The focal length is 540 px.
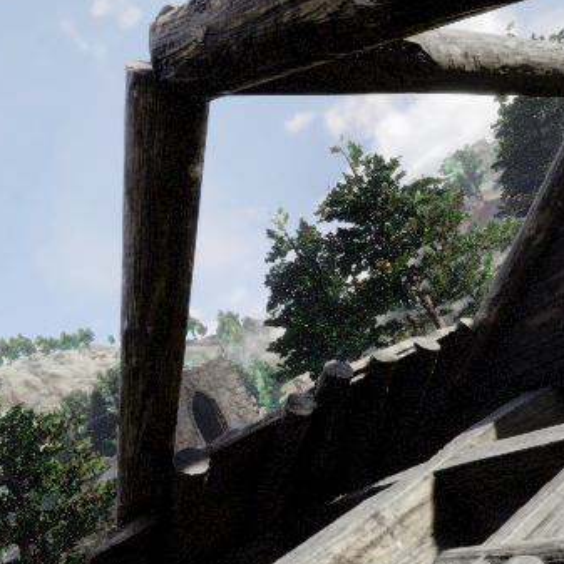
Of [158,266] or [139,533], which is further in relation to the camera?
[139,533]

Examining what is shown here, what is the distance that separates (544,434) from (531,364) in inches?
109

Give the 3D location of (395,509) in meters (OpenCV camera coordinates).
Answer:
(0.90, 1.82, 4.14)

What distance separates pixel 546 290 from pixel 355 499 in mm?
3246

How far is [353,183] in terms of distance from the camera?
13891 mm

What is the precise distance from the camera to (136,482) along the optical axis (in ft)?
13.4

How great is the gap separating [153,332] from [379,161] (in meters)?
12.0

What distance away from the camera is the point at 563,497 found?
2.55 metres

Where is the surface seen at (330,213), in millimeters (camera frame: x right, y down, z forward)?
(1222, -1714, 14227)

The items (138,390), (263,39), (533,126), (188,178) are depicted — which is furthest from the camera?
(533,126)

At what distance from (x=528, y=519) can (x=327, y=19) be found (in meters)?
2.25

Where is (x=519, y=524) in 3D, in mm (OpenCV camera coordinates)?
(1069, 1103, 2374)

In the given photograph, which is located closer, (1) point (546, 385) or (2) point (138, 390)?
(2) point (138, 390)

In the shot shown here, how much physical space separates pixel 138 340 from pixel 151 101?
1493mm

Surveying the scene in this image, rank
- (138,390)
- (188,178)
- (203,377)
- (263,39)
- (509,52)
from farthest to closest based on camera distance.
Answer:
(203,377) > (509,52) > (138,390) > (188,178) > (263,39)

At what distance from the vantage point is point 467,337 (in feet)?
22.4

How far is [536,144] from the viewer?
20.1m

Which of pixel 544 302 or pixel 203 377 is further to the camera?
pixel 203 377

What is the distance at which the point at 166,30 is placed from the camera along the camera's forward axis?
2633mm

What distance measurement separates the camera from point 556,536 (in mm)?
2125

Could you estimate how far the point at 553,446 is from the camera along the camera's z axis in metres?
3.68

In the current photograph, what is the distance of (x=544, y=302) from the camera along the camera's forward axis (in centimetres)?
632

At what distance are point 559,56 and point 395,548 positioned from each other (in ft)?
14.3
